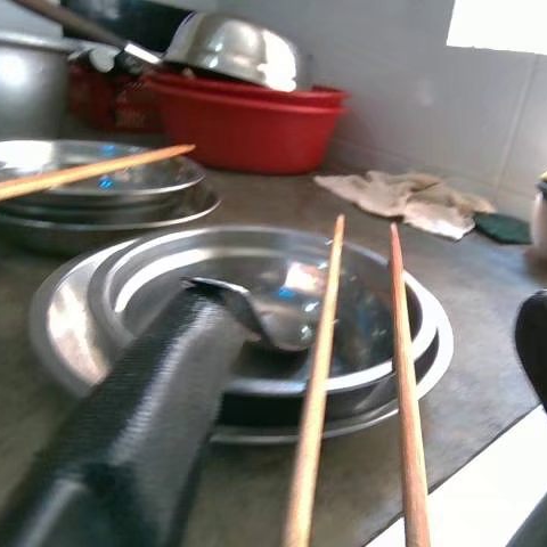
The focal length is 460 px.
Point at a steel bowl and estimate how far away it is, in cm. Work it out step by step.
Location: (218, 42)
Endpoints: (176, 32), (307, 66)
Apparent size = √((307 - 176)² + (66 - 32)²) = 135 px
Real size ≈ 17.7 cm
Distance = focal length × real size / apparent size = 460 × 17.7 / 135 = 60.3 cm
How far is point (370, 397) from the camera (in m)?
0.16
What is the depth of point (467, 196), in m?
0.59
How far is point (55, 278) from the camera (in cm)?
21.1
